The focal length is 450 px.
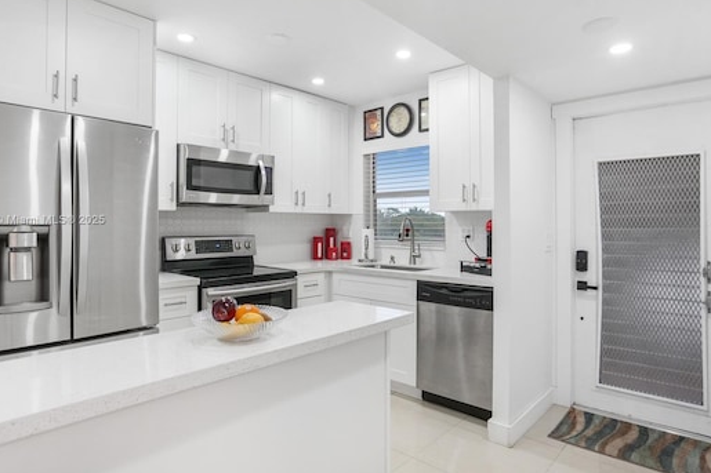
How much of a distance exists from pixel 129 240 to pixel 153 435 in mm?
1698

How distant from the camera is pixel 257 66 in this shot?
3402 mm

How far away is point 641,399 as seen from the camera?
3.00m

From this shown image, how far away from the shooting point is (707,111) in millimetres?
2719

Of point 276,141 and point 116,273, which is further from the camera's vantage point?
point 276,141

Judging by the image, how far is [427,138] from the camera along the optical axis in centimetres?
399

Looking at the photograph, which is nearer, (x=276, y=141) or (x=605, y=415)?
(x=605, y=415)

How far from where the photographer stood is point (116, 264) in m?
2.48

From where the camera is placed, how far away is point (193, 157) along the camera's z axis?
10.5 feet

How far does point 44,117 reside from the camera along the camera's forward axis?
7.35 feet

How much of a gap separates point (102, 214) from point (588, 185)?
312cm

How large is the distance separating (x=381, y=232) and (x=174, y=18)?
2.58m

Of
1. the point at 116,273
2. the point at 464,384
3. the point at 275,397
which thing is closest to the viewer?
the point at 275,397

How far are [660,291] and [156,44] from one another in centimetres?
370

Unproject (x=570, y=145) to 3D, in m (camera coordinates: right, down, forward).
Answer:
(1.58, -0.67, 3.22)

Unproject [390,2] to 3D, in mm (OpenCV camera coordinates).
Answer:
(147, -990, 1857)

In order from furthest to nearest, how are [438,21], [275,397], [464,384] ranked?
1. [464,384]
2. [438,21]
3. [275,397]

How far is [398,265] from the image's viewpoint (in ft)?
13.6

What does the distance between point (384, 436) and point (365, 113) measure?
11.0 ft

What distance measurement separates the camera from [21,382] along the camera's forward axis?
38.6 inches

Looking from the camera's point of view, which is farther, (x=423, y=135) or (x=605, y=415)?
(x=423, y=135)

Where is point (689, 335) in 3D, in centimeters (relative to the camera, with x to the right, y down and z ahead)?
(214, 63, 283)

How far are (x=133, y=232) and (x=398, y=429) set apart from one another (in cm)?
203
